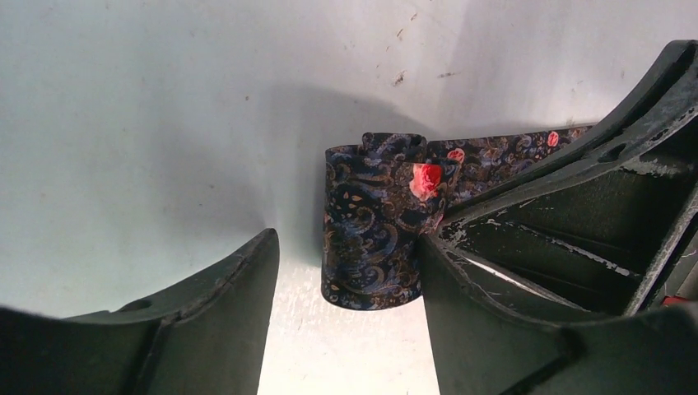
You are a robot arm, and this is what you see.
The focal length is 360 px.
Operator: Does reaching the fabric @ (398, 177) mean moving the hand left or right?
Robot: right
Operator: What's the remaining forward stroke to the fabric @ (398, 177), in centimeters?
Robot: 0.9
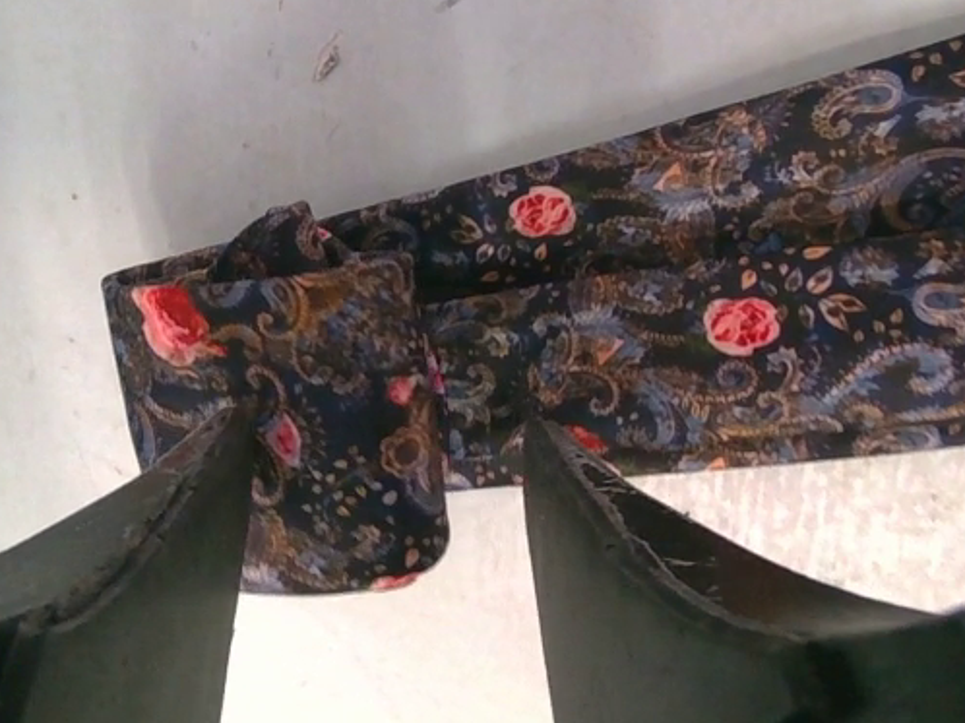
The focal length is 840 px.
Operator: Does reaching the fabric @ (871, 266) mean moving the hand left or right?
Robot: right
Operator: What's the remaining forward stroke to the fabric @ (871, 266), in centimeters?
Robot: 1.5
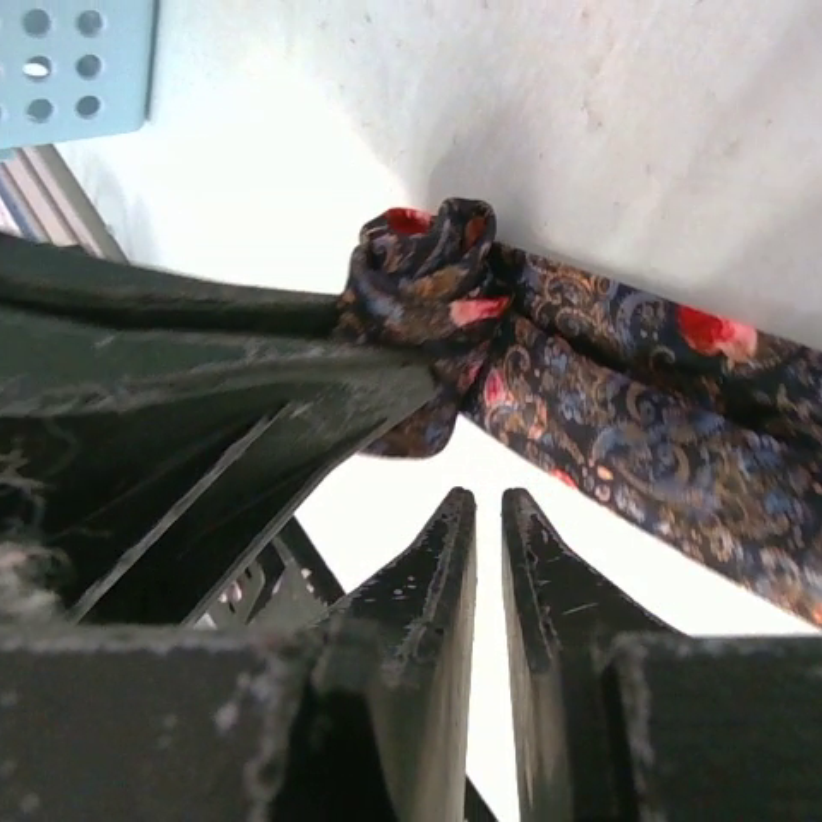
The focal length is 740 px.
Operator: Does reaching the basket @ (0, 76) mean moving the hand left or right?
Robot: left
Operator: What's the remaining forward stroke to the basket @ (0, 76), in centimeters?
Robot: 14.1
